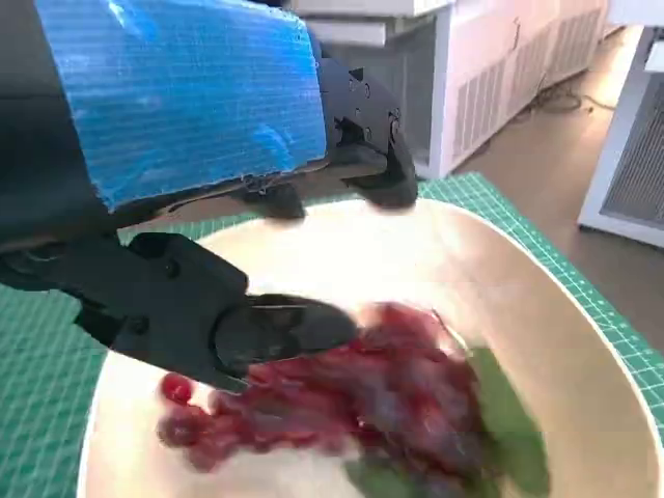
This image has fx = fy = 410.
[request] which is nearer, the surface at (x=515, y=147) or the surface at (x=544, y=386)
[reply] The surface at (x=544, y=386).
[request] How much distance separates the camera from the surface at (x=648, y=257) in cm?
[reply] Roughly 132.1 centimetres.
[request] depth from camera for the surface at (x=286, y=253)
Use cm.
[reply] Roughly 29.1 centimetres.
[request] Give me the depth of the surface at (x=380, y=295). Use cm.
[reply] Roughly 28.1 centimetres.
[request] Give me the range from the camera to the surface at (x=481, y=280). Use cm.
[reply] Roughly 25.6 centimetres.
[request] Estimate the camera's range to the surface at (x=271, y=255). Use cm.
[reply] Roughly 28.8 centimetres.
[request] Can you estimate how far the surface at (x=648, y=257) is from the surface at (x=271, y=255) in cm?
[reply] Roughly 149.9 centimetres.
